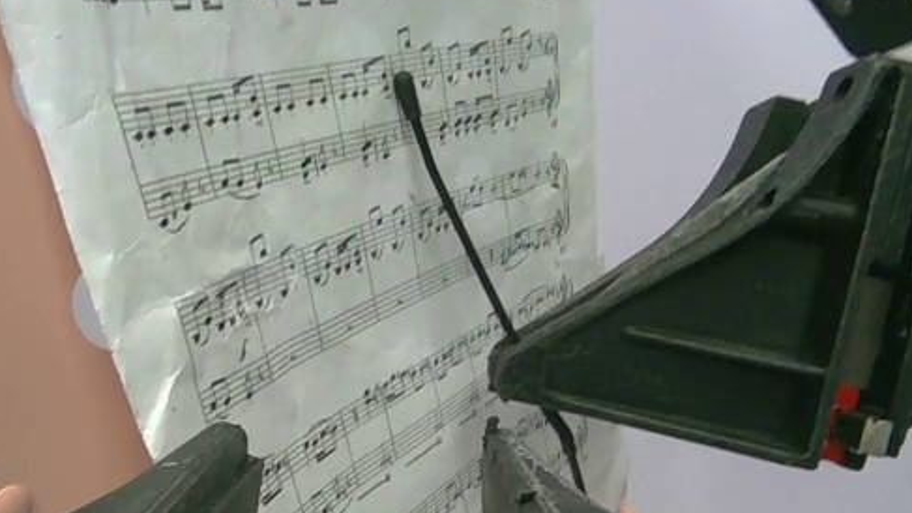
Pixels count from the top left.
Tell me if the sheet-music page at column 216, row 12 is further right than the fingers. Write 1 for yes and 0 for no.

0

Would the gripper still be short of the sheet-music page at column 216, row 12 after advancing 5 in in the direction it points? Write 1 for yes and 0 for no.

0

